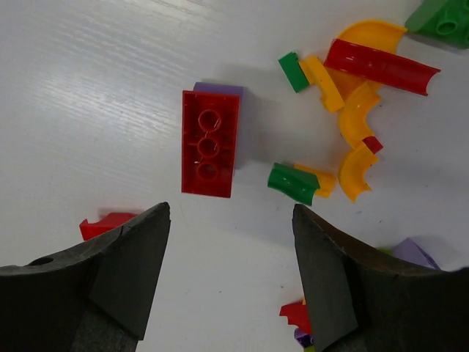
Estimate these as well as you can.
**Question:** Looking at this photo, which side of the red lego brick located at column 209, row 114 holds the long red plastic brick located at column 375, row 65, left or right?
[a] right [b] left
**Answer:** a

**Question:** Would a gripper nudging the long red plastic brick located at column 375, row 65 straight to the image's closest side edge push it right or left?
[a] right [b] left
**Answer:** a

